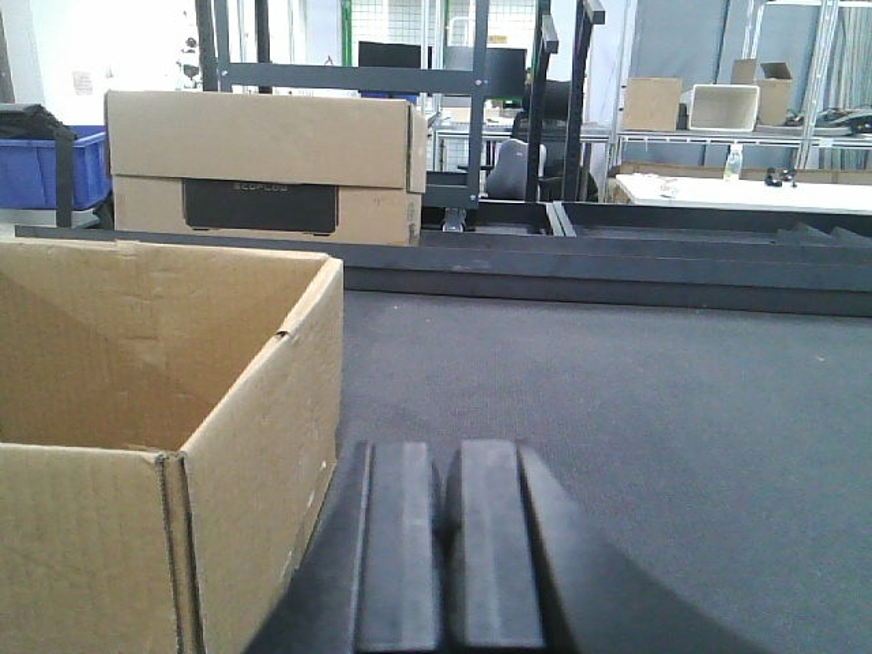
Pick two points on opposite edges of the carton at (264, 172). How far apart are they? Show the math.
Real size ~ 21.8 cm
Edge pixels: (262, 236), (268, 96)
Size in the image = sqrt((268 - 262)**2 + (236 - 96)**2) = 140 px
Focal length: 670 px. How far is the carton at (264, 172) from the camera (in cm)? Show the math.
Depth = focal length * real size / size in the image = 670 * 21.8 / 140 = 104.3 cm
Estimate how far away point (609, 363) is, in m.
0.839
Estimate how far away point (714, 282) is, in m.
1.023
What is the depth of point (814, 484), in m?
0.603
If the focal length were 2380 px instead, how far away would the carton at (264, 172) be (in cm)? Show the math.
Depth = focal length * real size / size in the image = 2380 * 21.8 / 140 = 370.6 cm
